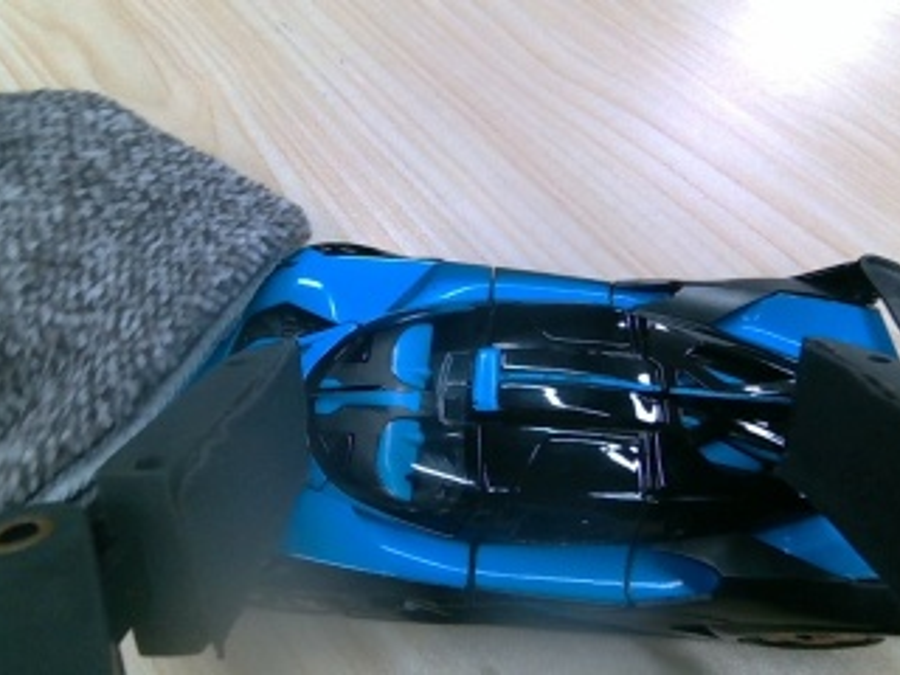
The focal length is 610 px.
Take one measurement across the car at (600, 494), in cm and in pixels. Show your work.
True size ≈ 6.3 cm
Opposite edges: (597, 624), (605, 281)
Size in pixels = √((605 − 597)² + (624 − 281)²) = 343 px
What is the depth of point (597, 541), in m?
0.094
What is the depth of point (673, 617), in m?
0.095
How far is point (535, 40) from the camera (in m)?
0.210
